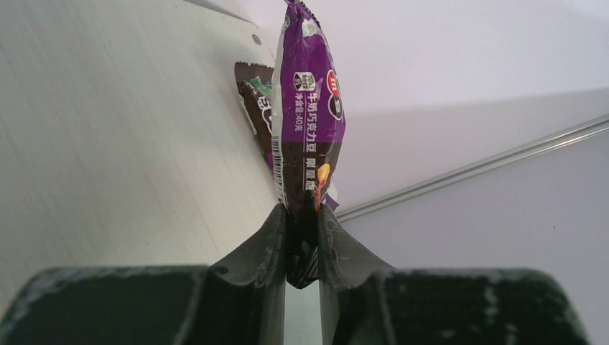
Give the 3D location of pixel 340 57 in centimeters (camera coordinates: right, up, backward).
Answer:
(4.3, 14.4, -38.2)

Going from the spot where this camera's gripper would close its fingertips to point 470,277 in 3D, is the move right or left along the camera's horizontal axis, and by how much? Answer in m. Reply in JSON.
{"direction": "right", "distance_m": 0.019}

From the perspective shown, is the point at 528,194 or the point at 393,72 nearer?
the point at 393,72

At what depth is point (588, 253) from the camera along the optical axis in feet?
2.185

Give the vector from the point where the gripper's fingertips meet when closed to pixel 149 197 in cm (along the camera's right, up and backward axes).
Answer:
(-7.5, 0.6, 0.0)

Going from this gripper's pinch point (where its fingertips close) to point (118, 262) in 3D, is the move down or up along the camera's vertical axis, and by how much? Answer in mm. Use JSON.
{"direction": "down", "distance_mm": 19}

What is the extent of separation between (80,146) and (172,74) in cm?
8.1

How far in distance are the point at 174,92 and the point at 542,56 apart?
1.707 ft

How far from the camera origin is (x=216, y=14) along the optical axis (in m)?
0.263

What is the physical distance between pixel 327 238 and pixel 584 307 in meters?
0.846

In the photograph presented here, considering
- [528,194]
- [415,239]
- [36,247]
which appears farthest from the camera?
[415,239]

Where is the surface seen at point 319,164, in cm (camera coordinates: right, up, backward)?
(0.5, 0.4, -12.3)

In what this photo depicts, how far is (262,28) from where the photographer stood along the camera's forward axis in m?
0.321

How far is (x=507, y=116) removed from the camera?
24.00 inches

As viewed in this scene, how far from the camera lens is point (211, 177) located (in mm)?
187

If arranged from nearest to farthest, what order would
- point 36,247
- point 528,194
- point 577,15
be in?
point 36,247
point 577,15
point 528,194

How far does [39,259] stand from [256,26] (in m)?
0.279

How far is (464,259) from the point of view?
0.803 m

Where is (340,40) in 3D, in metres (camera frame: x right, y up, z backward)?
(0.039, 0.154, -0.356)

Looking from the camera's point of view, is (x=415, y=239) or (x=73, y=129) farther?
(x=415, y=239)

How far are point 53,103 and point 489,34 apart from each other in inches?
17.84

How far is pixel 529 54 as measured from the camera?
442mm

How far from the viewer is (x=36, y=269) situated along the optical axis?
0.345 ft

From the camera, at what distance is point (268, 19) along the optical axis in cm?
31.4

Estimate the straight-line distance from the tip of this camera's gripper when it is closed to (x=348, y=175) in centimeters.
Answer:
59.6

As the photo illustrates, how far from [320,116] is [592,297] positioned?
2.782 ft
